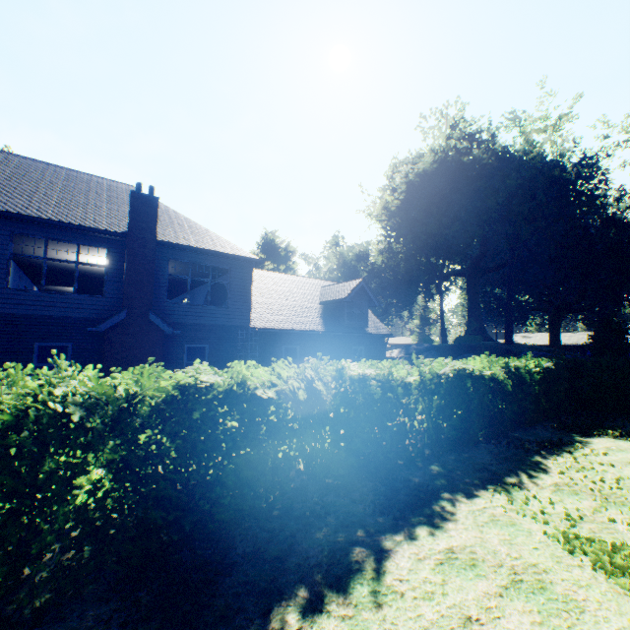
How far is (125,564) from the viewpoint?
4.08 m

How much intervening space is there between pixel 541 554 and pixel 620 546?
152 cm

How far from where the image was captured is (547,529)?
4.99m

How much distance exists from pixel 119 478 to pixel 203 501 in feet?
3.77

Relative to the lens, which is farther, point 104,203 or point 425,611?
point 104,203

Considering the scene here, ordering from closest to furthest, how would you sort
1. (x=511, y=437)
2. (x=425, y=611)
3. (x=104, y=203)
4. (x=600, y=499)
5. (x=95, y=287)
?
1. (x=425, y=611)
2. (x=600, y=499)
3. (x=511, y=437)
4. (x=104, y=203)
5. (x=95, y=287)

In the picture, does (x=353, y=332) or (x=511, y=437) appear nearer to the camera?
(x=511, y=437)

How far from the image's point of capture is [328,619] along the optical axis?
3.42 m

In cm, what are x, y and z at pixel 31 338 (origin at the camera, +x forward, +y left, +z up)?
(1100, 988, -81)

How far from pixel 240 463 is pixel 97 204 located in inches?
561

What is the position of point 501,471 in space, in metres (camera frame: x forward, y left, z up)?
(7.16, -4.24, -3.55)

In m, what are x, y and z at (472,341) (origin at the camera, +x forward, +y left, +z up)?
(34.69, -17.29, -2.87)

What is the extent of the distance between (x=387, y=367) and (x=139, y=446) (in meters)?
5.09

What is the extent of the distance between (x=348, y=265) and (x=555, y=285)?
35316 millimetres

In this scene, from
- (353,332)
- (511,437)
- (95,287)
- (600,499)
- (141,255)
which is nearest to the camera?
(600,499)

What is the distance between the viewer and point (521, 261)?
1858 inches

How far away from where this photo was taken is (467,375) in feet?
28.9

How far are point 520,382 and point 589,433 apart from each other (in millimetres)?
2373

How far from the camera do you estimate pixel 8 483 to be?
3553 mm

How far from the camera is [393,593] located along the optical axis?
369 cm

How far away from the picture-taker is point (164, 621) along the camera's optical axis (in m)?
3.37

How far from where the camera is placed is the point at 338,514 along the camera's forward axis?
5.14 meters
